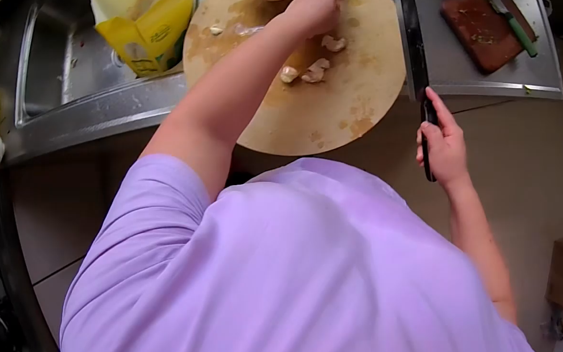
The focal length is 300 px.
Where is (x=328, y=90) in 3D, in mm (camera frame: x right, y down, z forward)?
(75, -144, 476)

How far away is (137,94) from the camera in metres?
0.558

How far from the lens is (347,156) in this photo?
121.8 cm

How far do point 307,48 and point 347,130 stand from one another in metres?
0.158

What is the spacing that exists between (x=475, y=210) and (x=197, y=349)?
377 millimetres

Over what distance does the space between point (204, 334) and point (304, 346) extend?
5.6 centimetres

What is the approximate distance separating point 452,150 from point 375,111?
0.519 feet

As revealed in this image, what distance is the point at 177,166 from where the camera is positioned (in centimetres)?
22.7

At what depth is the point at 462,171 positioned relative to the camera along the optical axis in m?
0.351

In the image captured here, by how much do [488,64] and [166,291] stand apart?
683mm

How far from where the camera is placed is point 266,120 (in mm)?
483

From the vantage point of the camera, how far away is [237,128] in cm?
30.1

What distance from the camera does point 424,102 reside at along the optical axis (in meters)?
0.381

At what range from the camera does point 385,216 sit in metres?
0.300

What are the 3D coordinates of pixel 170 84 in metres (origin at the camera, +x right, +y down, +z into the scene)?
(-0.230, -0.184, 0.553)

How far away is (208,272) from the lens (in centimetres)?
16.8

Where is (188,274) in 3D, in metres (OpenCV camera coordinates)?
(-0.057, 0.057, 0.164)

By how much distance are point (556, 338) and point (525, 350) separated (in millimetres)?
2320
